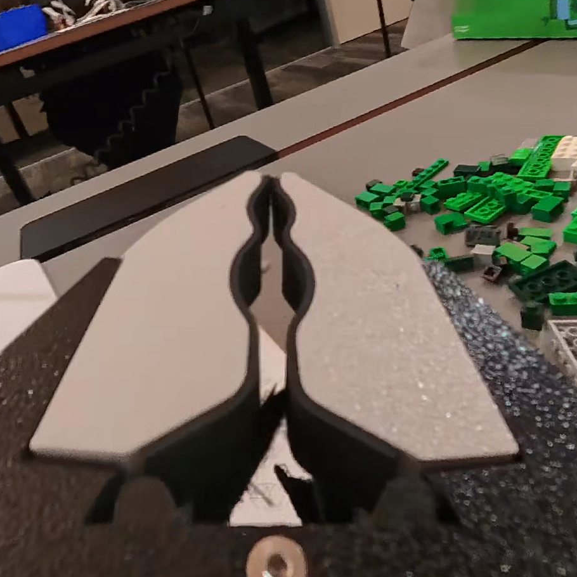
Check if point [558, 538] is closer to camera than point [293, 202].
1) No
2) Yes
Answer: 2) Yes
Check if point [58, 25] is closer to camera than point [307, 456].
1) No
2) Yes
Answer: 1) No
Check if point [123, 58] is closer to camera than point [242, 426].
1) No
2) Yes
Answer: 1) No
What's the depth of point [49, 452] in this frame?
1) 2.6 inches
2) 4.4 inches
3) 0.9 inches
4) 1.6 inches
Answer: 1) 2.6 inches
